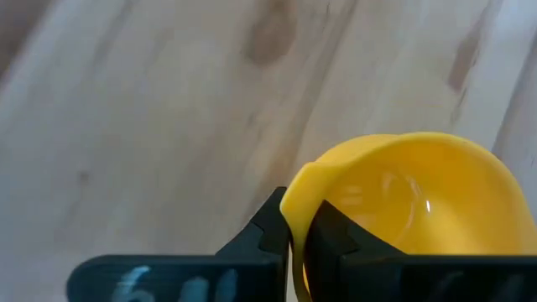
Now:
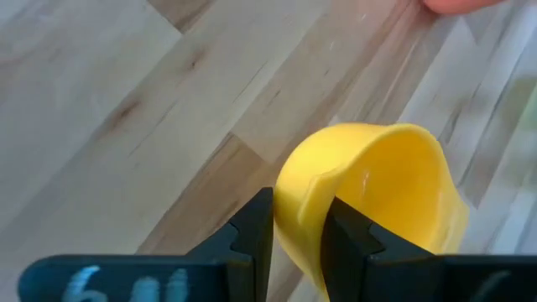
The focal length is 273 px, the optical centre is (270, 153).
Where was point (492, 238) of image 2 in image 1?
[482, 14]
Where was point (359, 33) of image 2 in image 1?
out of view
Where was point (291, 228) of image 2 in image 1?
moved
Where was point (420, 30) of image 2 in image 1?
out of view
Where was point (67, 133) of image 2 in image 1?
out of view
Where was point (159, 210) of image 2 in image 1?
out of view
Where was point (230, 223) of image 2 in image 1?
on the gripper
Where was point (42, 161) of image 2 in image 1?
out of view
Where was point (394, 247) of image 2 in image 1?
on the gripper
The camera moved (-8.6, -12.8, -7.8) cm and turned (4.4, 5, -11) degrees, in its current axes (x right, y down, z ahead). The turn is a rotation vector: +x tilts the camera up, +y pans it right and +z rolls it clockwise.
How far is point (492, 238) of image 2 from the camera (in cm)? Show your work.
In image 1: (482, 14)
Lens distortion: small
With the camera's turn undone = (482, 14) rotated by (-4.4, -5, 11) degrees = (459, 83)
Parallax in y = 83 - 238 = -155 px
Pixels from centre = 83 - 153 = -70 px
Depth = (focal length · move down - pixels from centre · move ahead) / parallax = (273 · (-12.8) - (-70) · (-7.8)) / (-155) = (-3494.4 - 546) / (-155) = -4040.4 / (-155) = 26.1 cm
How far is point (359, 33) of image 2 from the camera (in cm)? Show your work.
In image 1: out of view, so can't triangulate
Estimated depth ≈ 16.7 cm
